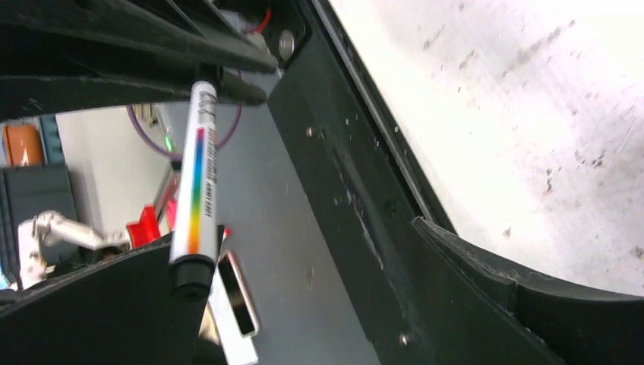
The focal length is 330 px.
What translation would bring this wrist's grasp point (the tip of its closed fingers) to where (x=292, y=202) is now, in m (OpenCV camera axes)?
(-0.034, 0.009, 0.295)

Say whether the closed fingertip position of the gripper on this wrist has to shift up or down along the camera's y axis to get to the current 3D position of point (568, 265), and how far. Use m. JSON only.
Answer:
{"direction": "down", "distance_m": 0.036}

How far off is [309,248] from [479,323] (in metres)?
0.356

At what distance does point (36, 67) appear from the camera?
132 millimetres

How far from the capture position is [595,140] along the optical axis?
7.61 inches

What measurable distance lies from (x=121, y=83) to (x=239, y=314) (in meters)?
0.556

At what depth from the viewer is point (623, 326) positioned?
0.153 ft

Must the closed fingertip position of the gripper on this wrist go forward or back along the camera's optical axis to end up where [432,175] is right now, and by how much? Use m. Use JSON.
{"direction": "forward", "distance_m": 0.130}

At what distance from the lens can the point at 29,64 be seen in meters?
0.131

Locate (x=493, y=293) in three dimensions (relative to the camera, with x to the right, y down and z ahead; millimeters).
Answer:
(39, 25, 74)

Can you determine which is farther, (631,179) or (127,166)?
(127,166)

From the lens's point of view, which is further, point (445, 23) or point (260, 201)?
point (260, 201)

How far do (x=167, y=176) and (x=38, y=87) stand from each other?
0.689 metres

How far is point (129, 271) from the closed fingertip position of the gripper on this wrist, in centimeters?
8.2

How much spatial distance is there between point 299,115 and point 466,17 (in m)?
0.212

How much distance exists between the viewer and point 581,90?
0.195 m

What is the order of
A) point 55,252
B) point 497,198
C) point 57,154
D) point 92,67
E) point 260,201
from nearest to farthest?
point 92,67, point 497,198, point 260,201, point 55,252, point 57,154

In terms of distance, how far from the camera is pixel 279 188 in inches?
18.27

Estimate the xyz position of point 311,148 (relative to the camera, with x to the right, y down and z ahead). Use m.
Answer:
(-0.009, -0.040, 0.392)

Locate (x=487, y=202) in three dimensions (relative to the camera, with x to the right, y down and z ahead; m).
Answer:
(0.126, 0.016, 0.247)

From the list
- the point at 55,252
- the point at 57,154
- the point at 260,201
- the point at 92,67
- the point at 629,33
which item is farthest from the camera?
the point at 57,154

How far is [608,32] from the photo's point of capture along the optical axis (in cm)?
18.2

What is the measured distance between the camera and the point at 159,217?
92.2cm

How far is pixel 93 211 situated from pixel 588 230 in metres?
2.310

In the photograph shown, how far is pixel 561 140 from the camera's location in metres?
0.206

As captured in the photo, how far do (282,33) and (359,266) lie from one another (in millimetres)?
287

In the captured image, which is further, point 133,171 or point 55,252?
point 133,171
